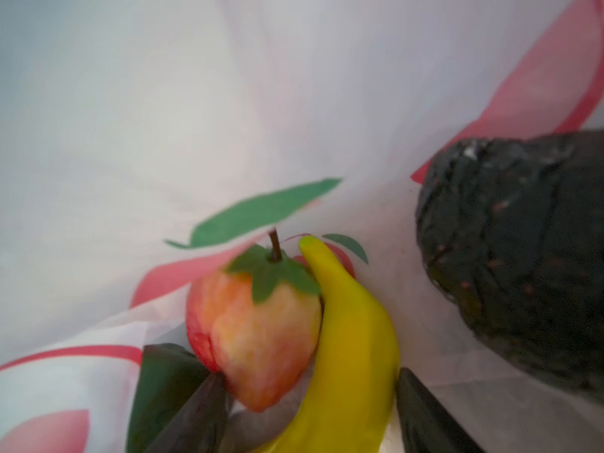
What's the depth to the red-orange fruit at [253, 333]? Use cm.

8.9

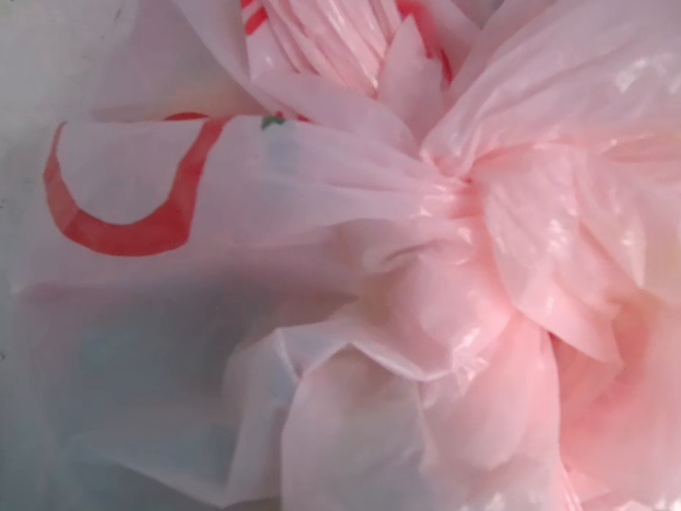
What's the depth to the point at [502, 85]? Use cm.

8.4

